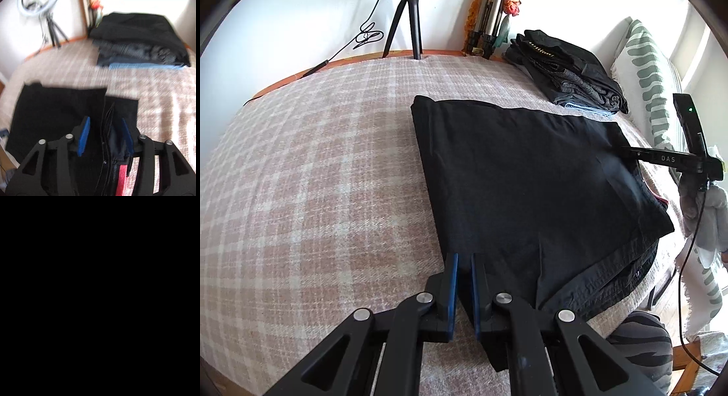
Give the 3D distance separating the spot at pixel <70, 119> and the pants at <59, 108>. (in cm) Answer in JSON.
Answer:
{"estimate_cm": 3.9}
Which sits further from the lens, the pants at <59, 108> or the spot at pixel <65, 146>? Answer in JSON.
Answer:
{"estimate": "pants at <59, 108>"}
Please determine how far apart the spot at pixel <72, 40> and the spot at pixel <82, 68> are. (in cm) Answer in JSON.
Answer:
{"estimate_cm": 31.0}
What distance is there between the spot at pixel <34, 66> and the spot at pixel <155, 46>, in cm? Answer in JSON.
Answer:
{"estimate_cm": 50.8}
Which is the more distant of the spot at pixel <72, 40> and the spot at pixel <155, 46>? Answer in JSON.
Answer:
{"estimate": "spot at pixel <72, 40>"}
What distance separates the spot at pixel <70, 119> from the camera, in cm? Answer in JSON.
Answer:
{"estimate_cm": 16.8}
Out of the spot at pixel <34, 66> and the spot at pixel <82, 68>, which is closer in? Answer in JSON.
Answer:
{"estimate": "spot at pixel <82, 68>"}
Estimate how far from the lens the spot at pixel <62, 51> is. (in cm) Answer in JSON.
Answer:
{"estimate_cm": 35.6}
